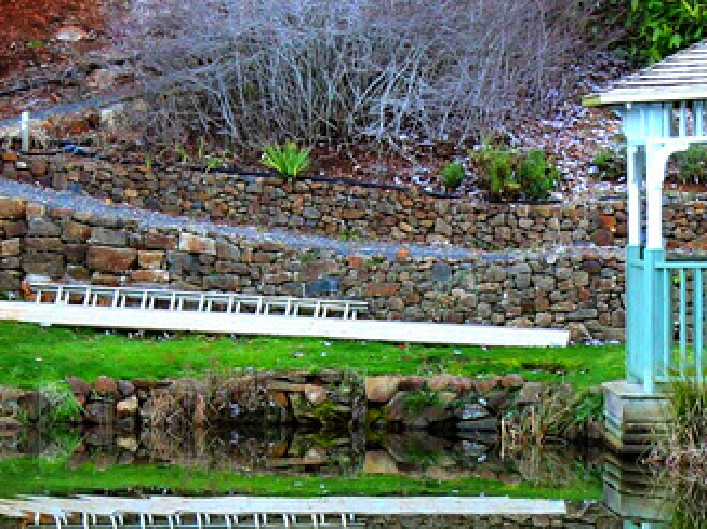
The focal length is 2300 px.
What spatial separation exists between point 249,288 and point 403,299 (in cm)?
162

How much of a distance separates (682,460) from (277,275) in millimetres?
6908

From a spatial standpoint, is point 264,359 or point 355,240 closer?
point 264,359

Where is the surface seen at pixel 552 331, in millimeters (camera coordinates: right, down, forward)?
(1965, 663, 23117)

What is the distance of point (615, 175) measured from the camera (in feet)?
89.5

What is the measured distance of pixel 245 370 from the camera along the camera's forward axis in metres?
20.8

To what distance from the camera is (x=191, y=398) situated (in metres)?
20.4

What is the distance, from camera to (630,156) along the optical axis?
783 inches

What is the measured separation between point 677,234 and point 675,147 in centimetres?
676

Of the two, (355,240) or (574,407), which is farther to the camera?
(355,240)

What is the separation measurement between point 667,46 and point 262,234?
7.19 m

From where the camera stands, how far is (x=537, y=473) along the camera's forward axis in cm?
1891

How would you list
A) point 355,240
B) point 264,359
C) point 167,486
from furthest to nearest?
1. point 355,240
2. point 264,359
3. point 167,486

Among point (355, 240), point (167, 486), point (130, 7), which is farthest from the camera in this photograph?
point (130, 7)

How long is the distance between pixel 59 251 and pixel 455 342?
4472 millimetres

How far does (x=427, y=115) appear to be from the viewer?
91.8 ft

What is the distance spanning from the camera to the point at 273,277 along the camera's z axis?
24.3 meters

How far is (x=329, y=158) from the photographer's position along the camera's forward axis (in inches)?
1078

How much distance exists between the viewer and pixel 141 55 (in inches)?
1126

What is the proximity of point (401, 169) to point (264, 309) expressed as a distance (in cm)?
420

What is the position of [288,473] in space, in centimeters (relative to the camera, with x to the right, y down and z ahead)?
(-53, 170, 1870)

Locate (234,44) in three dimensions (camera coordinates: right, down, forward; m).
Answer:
(-1.41, -2.63, 27.42)

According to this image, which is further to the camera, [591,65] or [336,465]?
[591,65]
